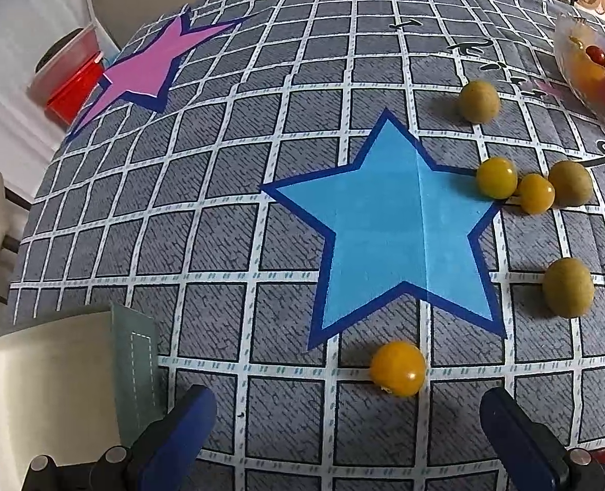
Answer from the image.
Tell me the distance between the camera and point (533, 443).
Answer:
I'd say 5.5 centimeters.
Tell me the distance between the camera and point (597, 371).
Answer:
I'd say 9.3 centimeters.
Tell me the distance between the camera and point (226, 469).
Answer:
I'd say 11.5 centimeters.
Tell me the distance between the camera and point (455, 99).
Answer:
I'd say 17.2 centimeters.
